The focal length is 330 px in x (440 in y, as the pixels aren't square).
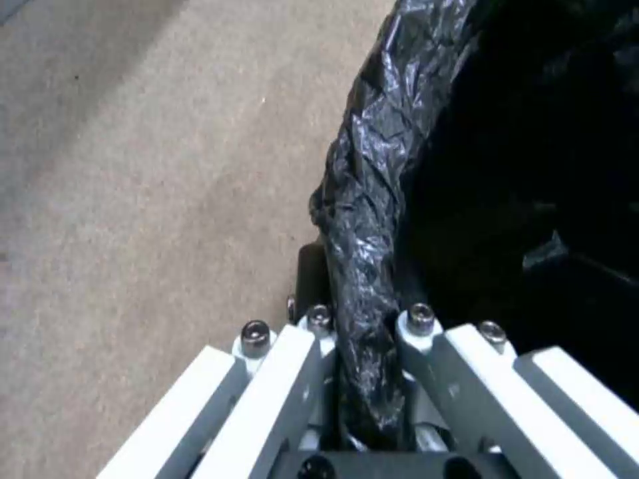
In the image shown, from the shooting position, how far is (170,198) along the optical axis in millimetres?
336

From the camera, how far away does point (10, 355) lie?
0.879 ft

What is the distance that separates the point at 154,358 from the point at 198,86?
0.229m

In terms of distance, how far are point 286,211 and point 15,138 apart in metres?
0.279

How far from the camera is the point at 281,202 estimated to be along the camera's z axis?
0.378 m

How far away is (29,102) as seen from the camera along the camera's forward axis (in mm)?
335

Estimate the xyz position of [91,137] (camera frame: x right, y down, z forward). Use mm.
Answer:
(-238, -80, 334)

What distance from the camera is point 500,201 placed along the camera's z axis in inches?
8.29

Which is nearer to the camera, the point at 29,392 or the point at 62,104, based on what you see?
the point at 29,392

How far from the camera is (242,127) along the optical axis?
1.248ft

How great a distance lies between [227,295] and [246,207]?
0.254 feet

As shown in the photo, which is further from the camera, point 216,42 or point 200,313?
point 216,42

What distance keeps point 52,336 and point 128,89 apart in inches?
8.12

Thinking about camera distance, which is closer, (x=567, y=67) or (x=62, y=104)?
(x=567, y=67)

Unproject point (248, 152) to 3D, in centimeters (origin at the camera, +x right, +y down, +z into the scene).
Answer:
(-8.2, -7.6, 37.8)

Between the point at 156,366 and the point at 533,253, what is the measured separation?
0.317 m

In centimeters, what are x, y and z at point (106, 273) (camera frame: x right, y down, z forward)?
(-19.9, 2.4, 29.9)

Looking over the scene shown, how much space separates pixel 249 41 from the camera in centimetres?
40.9

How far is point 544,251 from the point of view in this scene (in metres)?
0.220

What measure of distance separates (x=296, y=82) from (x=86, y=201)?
0.259m

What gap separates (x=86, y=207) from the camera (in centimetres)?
31.1

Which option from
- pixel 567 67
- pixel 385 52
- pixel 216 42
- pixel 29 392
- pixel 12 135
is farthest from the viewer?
pixel 216 42

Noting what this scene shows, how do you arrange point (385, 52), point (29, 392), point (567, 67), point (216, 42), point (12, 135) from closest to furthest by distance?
point (385, 52) → point (567, 67) → point (29, 392) → point (12, 135) → point (216, 42)
